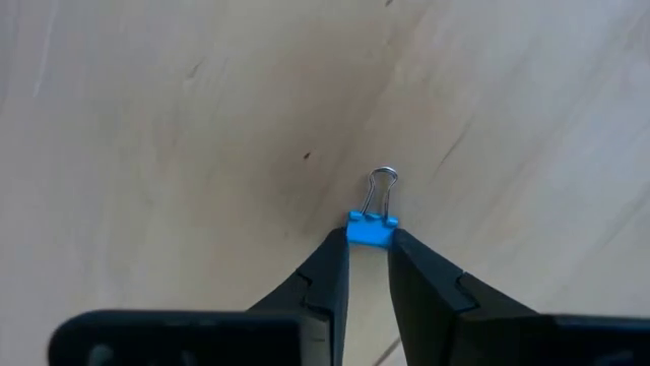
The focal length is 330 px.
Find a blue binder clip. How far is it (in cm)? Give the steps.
Location: (371, 227)
Opposite edges: (369, 245), (381, 167)
Span in pixels = sqrt((381 - 369)^2 + (245 - 167)^2) = 79 px
Physical span: about 2.4 cm
Depth = focal length * physical span / span in pixels = 330 * 2.4 / 79 = 10.0 cm
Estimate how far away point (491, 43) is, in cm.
8.8
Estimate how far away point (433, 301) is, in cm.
6.2
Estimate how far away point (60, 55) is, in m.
0.09
